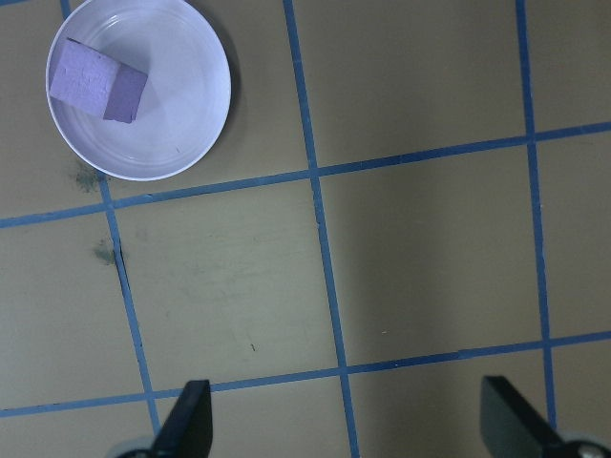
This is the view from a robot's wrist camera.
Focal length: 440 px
Would the block go between two walls 4 centimeters apart? Return a boolean. Answer: false
If I drew a straight line from the block at [92, 81] to the plate at [159, 37], how long would it be? Round it. Answer: 10 centimeters
How far does the block lie from the point of view of this shot? Round it. Answer: 43 centimeters
